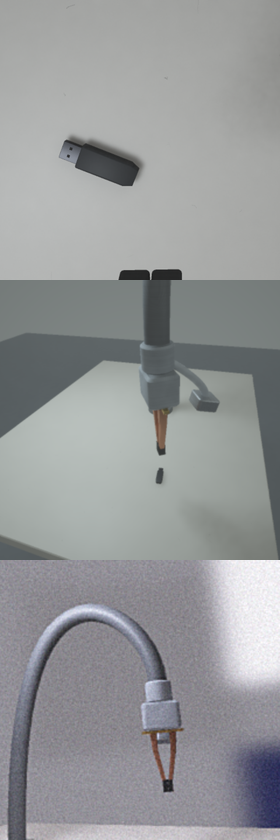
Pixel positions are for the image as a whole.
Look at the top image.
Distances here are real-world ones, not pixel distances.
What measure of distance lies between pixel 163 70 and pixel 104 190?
8.9 centimetres

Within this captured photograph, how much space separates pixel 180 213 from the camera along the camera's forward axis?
23.7 centimetres

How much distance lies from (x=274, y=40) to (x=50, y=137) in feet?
0.508

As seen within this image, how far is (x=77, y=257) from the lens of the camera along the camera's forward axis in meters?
0.251

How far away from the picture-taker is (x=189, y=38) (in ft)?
0.693

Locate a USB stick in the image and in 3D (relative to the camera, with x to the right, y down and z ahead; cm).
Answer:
[99, 163], at (-2.5, 1.5, 22.6)

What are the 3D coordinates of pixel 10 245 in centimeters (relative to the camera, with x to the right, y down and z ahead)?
(-9.1, 7.5, 25.4)

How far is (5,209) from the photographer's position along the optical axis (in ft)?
0.815

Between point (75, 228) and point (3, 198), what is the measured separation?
5.3 cm

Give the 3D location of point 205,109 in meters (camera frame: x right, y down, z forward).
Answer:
(0.042, -0.020, 0.220)

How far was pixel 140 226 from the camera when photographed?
242 millimetres

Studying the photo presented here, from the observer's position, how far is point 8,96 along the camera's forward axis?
0.756ft

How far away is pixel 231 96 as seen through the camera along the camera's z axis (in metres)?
0.216

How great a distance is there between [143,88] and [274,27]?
88mm

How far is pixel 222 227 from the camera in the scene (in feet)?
0.775
